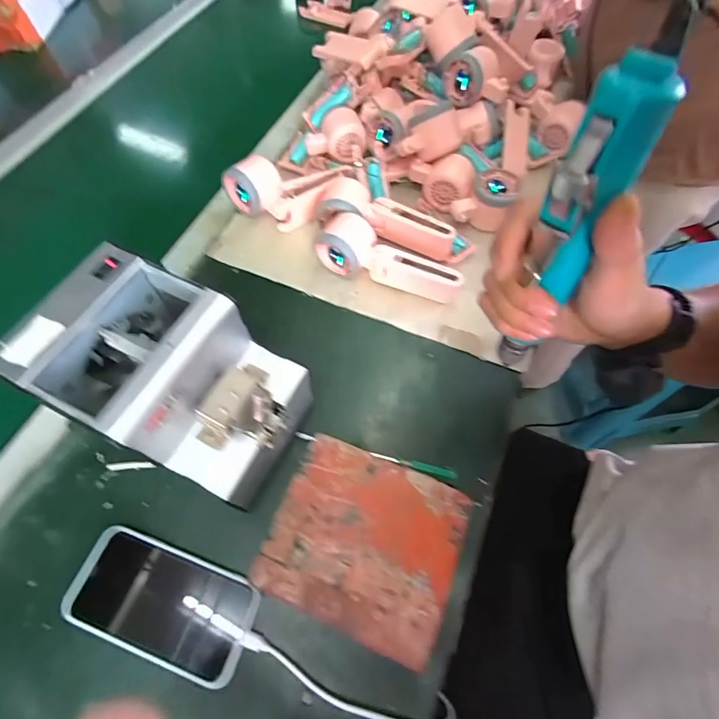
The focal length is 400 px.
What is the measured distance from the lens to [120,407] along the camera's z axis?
0.850ft

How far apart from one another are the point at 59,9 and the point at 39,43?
0.294ft

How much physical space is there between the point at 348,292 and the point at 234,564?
0.301 meters

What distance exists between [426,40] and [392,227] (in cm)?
30.2

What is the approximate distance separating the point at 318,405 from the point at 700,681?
33.2 cm

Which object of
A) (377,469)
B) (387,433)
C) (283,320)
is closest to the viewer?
(377,469)

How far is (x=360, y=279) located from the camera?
47.2 cm

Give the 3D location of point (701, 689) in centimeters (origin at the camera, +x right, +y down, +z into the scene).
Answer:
(20.5, 19.8, 24.1)

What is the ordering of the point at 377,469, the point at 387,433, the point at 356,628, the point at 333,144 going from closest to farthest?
1. the point at 356,628
2. the point at 377,469
3. the point at 387,433
4. the point at 333,144

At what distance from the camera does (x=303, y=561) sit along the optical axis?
0.310m

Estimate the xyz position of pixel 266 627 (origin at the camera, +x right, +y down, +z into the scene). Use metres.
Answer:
(-0.075, 0.216, 0.324)

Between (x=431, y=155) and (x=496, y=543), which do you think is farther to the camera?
(x=496, y=543)

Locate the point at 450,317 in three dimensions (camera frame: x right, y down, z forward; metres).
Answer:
(0.104, -0.047, 0.455)

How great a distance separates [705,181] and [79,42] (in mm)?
1094

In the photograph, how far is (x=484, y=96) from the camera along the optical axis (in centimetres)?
52.5

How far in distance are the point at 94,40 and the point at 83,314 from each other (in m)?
0.855

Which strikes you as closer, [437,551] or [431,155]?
[437,551]

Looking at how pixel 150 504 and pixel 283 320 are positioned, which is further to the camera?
pixel 283 320

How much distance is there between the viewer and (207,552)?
0.348 meters

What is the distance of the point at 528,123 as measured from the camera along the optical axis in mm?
555

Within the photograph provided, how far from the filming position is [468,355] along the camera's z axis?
435mm

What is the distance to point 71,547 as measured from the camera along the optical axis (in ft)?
1.141

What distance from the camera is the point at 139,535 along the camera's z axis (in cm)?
34.9
